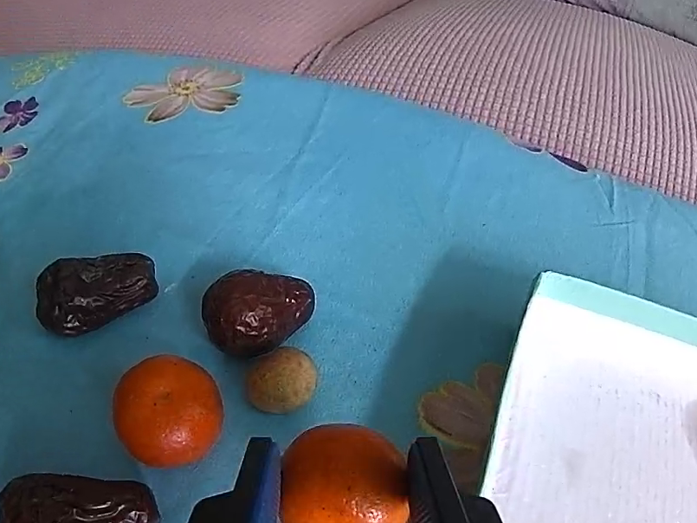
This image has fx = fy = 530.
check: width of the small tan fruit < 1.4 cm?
No.

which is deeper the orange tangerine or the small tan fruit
small tan fruit

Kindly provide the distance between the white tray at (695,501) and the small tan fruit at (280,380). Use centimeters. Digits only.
16.5

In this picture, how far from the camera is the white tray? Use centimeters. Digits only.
16.0

